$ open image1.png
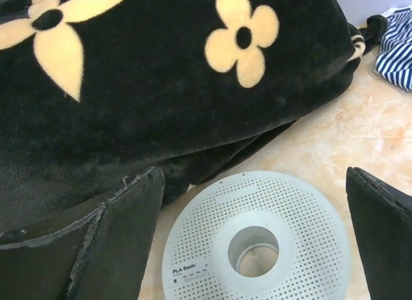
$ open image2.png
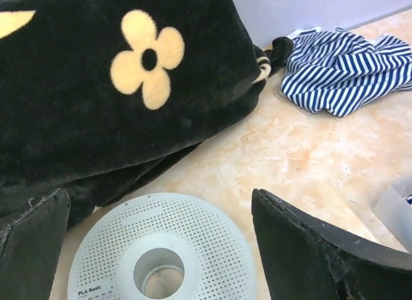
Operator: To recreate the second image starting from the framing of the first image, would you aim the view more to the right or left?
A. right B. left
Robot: A
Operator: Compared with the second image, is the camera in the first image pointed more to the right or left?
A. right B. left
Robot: B
